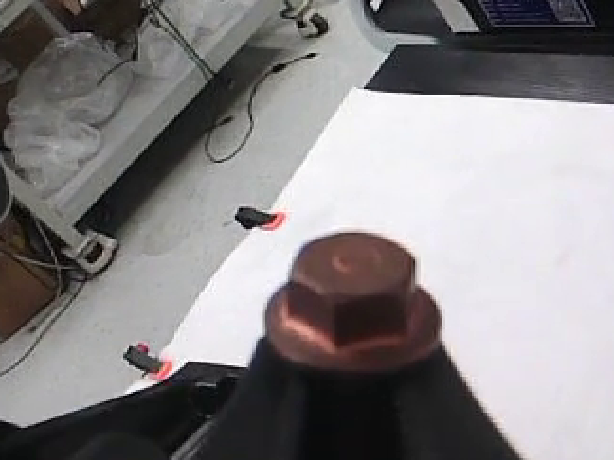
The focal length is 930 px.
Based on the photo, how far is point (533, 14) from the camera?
839mm

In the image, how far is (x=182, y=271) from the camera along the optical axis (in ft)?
7.611

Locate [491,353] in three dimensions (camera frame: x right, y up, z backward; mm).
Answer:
(118, -78, -603)

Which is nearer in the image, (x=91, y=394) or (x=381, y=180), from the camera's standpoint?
(x=381, y=180)

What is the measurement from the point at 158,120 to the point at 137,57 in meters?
0.235

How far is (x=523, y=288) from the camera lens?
62.3cm

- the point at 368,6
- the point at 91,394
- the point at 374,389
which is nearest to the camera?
the point at 374,389

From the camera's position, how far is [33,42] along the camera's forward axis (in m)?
2.930

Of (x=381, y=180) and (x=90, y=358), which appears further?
(x=90, y=358)

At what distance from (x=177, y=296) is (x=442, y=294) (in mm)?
1653

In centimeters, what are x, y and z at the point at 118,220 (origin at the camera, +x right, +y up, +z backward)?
(-53.9, 3.0, -270.5)

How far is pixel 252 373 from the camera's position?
107 mm

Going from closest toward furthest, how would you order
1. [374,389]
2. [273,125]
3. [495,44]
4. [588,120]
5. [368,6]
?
[374,389] < [588,120] < [495,44] < [368,6] < [273,125]

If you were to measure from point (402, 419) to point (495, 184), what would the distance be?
62.6cm

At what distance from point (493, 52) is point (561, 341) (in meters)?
0.349

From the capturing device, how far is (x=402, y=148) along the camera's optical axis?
2.657ft

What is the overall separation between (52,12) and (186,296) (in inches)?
49.80

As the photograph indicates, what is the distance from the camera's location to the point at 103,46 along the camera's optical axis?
2.801 m

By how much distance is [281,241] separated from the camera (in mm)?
822

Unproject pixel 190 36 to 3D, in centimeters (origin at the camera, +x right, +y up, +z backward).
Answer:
(-33.8, 55.7, -265.6)

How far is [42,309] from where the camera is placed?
2.645m

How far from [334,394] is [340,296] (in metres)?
0.011

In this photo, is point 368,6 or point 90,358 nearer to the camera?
point 368,6
